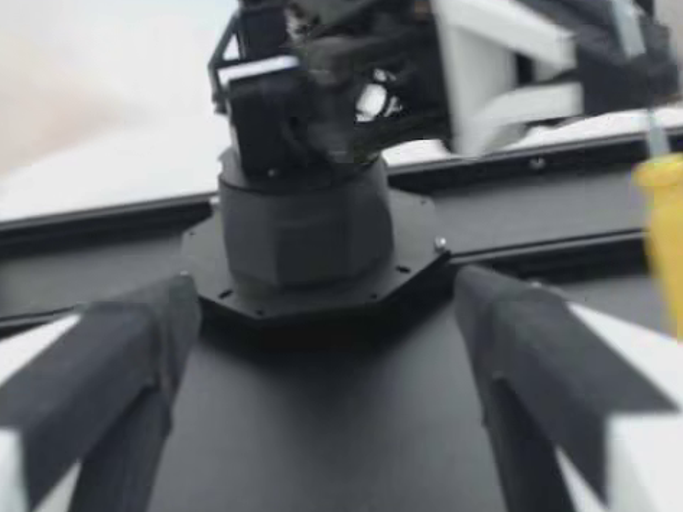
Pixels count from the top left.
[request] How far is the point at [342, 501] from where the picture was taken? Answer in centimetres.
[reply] 49.1 centimetres
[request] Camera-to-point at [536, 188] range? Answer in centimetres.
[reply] 82.4 centimetres
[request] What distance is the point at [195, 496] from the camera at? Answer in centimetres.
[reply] 50.5 centimetres
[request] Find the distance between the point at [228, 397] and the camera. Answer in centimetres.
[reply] 58.8 centimetres
